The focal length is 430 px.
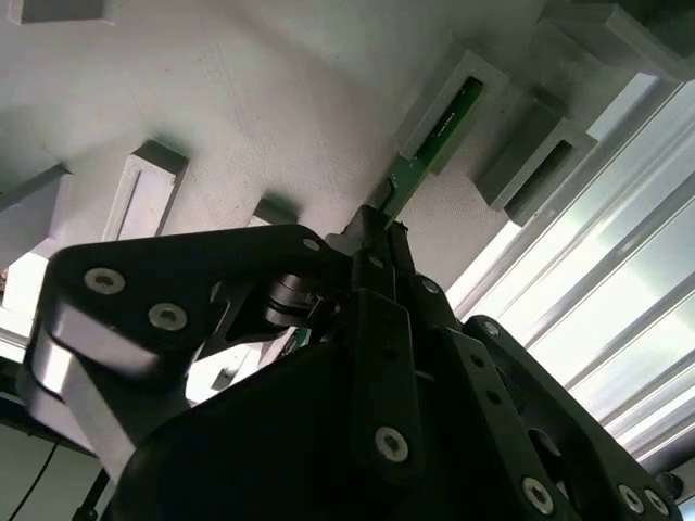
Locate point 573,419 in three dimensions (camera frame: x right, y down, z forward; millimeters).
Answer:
(51, 36, 95)

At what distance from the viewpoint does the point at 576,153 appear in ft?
0.44

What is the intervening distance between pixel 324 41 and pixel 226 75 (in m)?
0.04

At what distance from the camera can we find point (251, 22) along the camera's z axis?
137mm

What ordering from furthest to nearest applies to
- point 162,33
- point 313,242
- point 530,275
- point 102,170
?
point 530,275 > point 102,170 > point 162,33 > point 313,242

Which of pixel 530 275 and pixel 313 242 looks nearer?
pixel 313 242

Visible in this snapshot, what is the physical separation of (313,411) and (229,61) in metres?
0.12

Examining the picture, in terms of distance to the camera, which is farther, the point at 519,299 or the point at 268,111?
the point at 519,299

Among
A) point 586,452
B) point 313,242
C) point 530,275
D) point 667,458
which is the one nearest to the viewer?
point 586,452

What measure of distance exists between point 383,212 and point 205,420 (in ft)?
0.35

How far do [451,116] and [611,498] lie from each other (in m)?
0.10

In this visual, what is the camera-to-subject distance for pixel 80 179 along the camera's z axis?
167 mm

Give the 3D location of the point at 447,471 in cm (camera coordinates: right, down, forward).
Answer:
(1.7, 3.6, 7.2)

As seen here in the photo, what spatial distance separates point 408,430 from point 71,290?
0.189 ft

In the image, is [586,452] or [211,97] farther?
[211,97]

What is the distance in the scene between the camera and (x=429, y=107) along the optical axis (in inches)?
5.24

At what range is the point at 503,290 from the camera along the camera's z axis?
0.656 feet

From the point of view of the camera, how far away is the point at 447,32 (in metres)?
0.14

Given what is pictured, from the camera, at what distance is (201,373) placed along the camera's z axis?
23.5 centimetres

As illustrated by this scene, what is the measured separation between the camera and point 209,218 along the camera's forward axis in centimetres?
17.4

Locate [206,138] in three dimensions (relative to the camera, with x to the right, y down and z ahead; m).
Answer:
(-0.051, -0.044, 0.157)

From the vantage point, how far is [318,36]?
0.14m

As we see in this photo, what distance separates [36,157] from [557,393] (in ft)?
0.64
